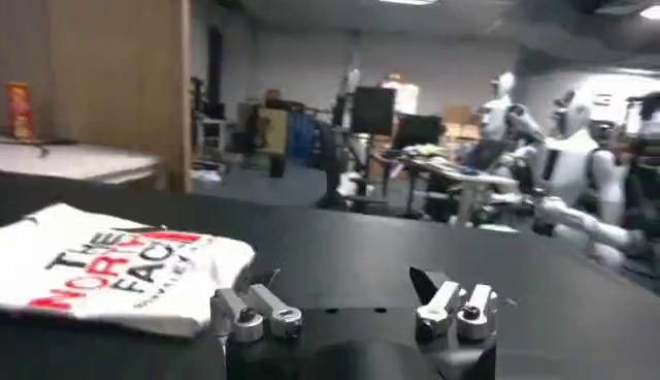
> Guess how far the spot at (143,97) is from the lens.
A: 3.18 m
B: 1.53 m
B
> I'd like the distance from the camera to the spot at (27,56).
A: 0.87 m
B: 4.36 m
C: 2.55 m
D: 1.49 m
D
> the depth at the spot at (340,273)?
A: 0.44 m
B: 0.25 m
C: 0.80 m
A
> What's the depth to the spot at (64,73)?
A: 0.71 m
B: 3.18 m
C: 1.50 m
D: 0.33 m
C
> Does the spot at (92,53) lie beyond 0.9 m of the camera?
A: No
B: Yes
B
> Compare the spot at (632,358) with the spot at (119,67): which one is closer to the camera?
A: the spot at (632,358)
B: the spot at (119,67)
A
